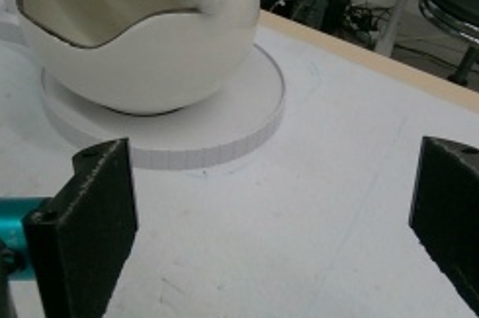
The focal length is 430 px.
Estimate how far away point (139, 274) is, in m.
0.199
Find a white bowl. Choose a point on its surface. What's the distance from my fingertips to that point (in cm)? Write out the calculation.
Where the fingertips would meet: at (273, 213), depth ≈ 11.2 cm
White bowl: at (137, 57), depth ≈ 20.1 cm
Forward = object depth - fingertip depth = 20.1 - 11.2 = 8.9 cm
Right of the fingertips ≈ -5.7 cm
Down from the fingertips ≈ -6.9 cm
Straight-line distance = sqrt(forward^2 + right^2 + down^2) = sqrt(8.9^2 + (-5.7)^2 + (-6.9)^2) = 12.6 cm
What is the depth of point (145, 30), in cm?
19.2
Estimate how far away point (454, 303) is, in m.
0.210
